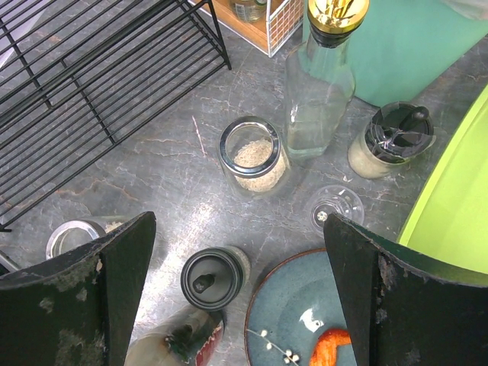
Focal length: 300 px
**If a tool sits on the right side of the gold pourer located at x=336, y=17 in the camera's view and pushes it sideways, will the gold pourer located at x=336, y=17 move away from the gripper?**
no

**If the camera wanted to lean toward the teal bin located at x=407, y=41, which way would it lean, left or right?**
right

